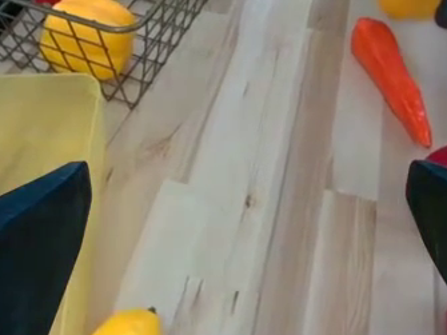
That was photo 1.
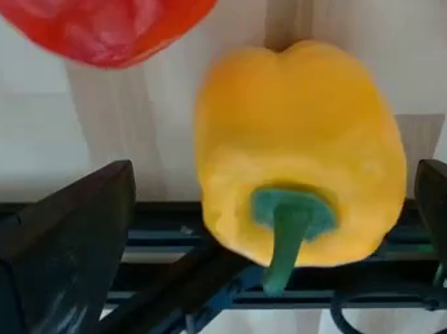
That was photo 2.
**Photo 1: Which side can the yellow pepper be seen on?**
left

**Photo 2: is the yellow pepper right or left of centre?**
right

